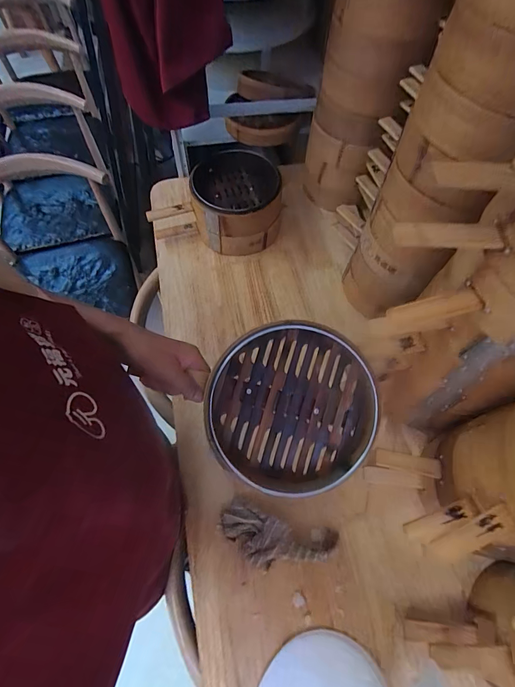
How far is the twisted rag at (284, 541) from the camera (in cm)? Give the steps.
Edge pixels: (220, 512), (331, 552)
Physical span ~ 18.0 cm
Span in pixels = sqrt((331 - 220)**2 + (552 - 512)**2) = 118 px
Focal length ~ 340 px
Depth = focal length * physical span / span in pixels = 340 * 18.0 / 118 = 51.9 cm
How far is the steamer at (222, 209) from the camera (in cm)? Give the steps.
Edge pixels: (146, 215), (280, 215)
Physical span ~ 30.4 cm
Span in pixels = 280 - 146 = 134 px
Depth = focal length * physical span / span in pixels = 340 * 30.4 / 134 = 77.1 cm
